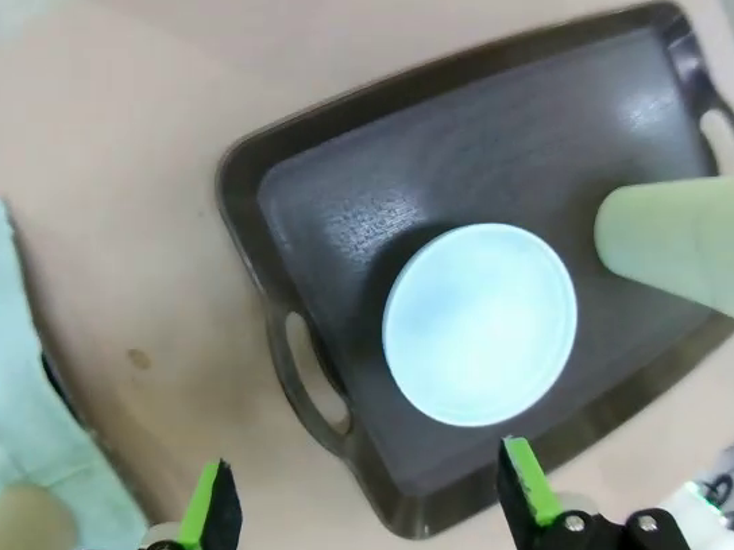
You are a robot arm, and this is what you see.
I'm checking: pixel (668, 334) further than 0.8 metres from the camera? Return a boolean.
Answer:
False
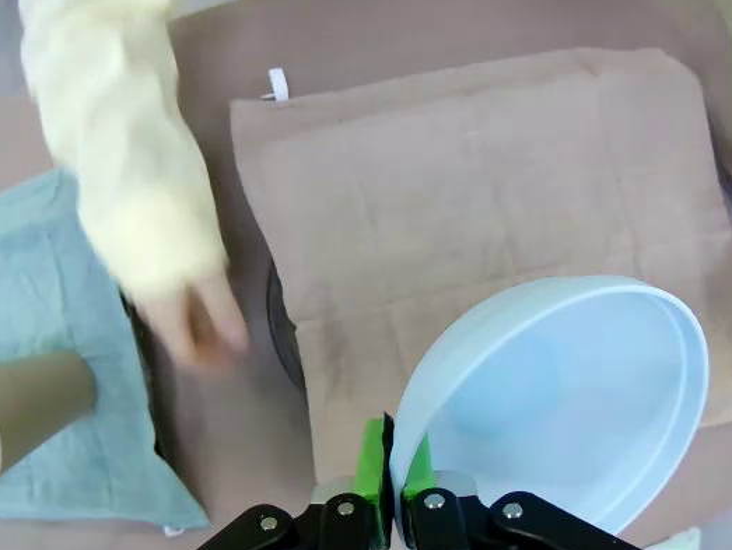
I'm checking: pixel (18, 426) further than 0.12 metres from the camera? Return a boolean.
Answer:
True
